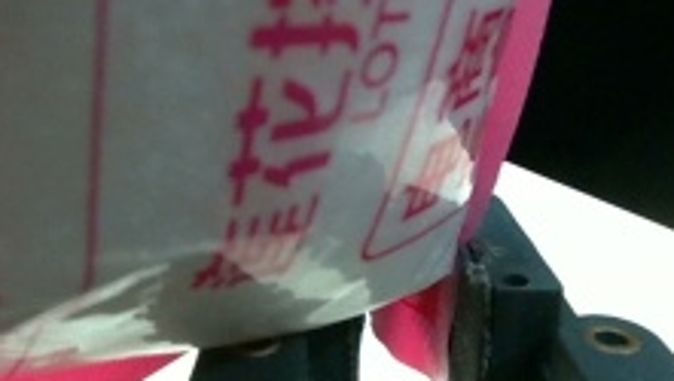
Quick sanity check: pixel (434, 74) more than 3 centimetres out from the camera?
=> Yes
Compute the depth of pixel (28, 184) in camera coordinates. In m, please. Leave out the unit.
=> 0.047
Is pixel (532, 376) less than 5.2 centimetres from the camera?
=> No
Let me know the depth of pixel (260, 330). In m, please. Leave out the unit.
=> 0.071
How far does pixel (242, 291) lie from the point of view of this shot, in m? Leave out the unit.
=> 0.065
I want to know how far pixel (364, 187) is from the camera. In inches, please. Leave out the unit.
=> 2.5
